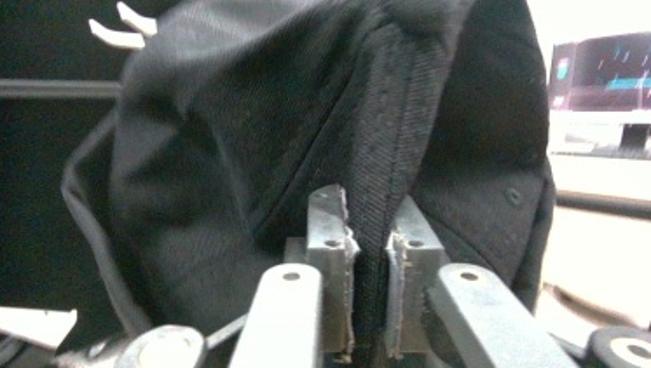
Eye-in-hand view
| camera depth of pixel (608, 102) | 55.8 in. |
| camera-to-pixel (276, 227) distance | 5.0 in. |
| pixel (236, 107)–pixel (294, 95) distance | 0.8 in. |
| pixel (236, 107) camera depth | 4.7 in. |
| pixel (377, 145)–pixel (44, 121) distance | 37.9 in. |
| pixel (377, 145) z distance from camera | 3.6 in. |
